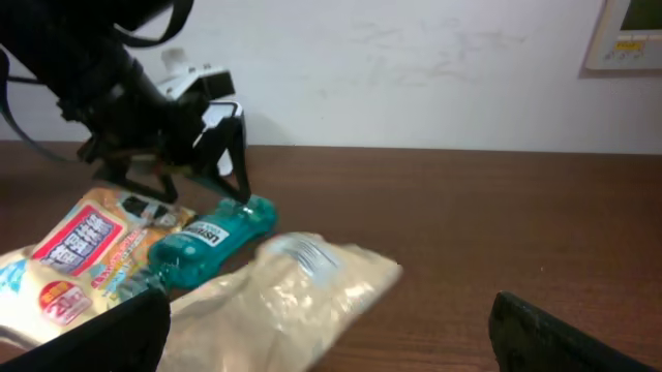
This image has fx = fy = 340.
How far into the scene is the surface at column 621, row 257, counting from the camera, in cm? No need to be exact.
About 35 cm

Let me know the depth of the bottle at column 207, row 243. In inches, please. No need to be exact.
About 13 in

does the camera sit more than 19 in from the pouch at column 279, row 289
No

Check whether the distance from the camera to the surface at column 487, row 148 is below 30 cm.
No

